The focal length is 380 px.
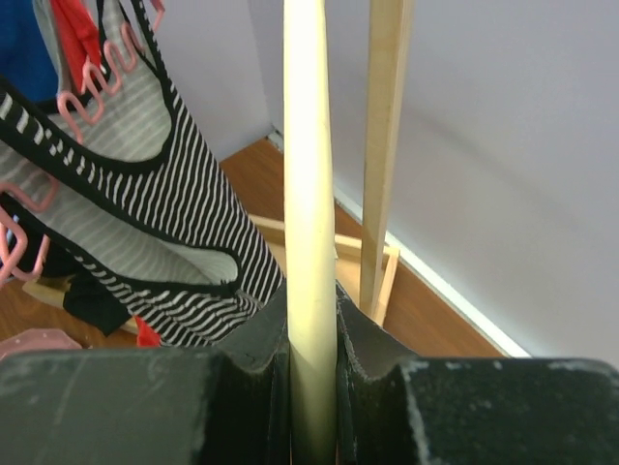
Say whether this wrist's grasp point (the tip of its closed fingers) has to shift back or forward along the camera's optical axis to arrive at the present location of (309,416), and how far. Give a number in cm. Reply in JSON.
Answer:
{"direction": "back", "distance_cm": 6.5}

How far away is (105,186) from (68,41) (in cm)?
23.0

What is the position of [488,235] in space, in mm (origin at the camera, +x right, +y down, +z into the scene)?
(232, -4, 511)

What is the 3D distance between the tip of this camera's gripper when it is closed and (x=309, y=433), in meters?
0.069

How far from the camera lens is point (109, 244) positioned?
275mm

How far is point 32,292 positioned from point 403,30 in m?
0.687

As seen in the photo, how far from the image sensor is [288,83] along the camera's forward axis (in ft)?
0.312

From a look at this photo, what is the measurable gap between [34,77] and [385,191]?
1.362 feet

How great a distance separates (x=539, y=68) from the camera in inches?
13.36

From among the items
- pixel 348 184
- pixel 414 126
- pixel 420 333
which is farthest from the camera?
pixel 348 184

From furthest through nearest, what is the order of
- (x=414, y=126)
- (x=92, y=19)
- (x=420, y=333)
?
(x=414, y=126) > (x=92, y=19) > (x=420, y=333)

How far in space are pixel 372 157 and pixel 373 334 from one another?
204 mm

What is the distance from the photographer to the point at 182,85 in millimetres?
684

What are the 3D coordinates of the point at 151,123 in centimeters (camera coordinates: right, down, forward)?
(-16.4, -11.4, 37.4)

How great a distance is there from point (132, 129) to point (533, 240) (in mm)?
457

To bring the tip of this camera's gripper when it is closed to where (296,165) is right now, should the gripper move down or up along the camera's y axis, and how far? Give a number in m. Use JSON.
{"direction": "up", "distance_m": 0.035}

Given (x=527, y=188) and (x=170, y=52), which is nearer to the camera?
(x=527, y=188)

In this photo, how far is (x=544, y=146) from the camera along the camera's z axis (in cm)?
37.9

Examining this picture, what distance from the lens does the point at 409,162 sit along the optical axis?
1.839 feet

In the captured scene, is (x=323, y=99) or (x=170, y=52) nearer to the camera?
(x=323, y=99)

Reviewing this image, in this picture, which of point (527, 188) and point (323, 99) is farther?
point (527, 188)

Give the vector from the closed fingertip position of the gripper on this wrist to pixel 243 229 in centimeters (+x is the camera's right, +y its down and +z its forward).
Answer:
(-8.6, -2.9, 30.0)

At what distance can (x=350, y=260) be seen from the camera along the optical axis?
0.654 m

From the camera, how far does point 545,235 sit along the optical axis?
0.436 meters

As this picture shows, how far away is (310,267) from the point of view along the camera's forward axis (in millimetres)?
87

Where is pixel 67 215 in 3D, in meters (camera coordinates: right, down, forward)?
(-0.165, -0.015, 0.248)

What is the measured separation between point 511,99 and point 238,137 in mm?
596
